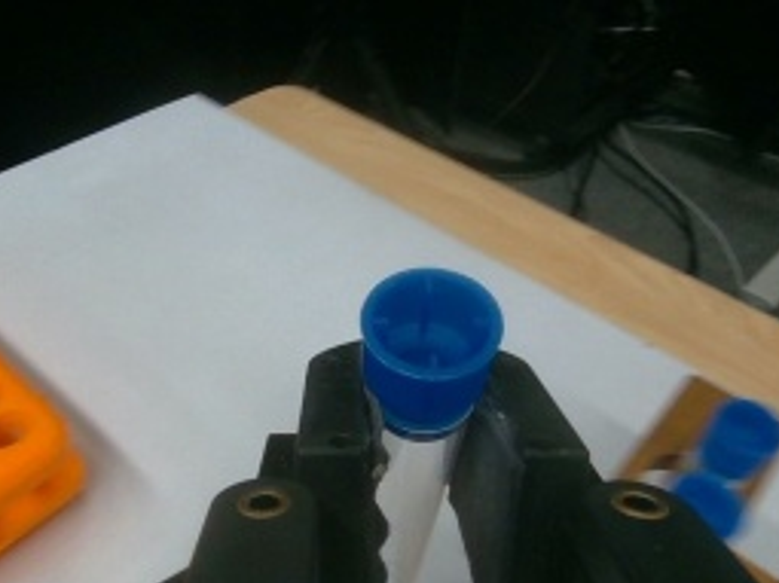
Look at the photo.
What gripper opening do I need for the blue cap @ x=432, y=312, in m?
0.015 meters
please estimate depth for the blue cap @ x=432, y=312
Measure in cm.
8.2 centimeters
